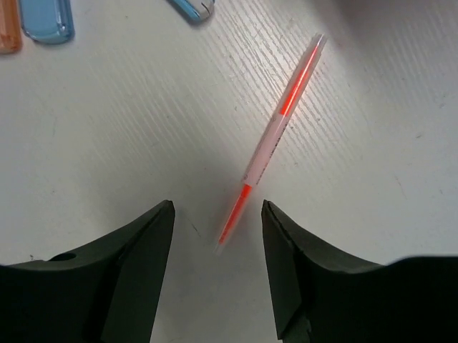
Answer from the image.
How wide must the gripper open to fit around the red-pink stick? 1.1 centimeters.
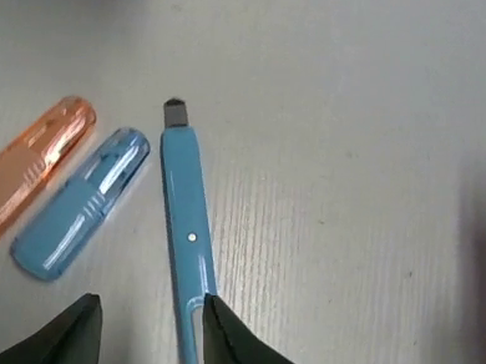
How wide must the gripper open to fit around the blue capsule? 2.5 centimeters.
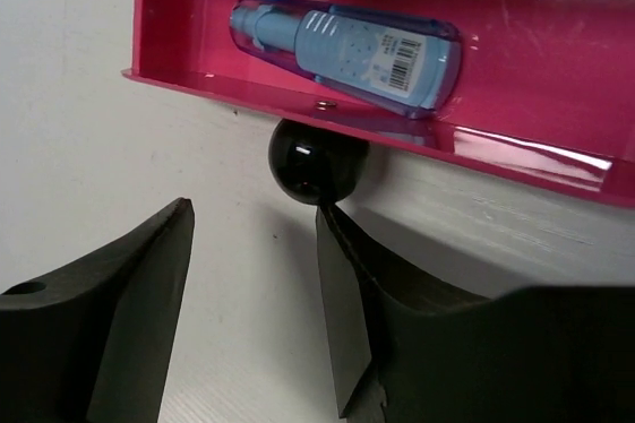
How wide must the gripper open to fit around the blue marker? 2.6 centimeters.
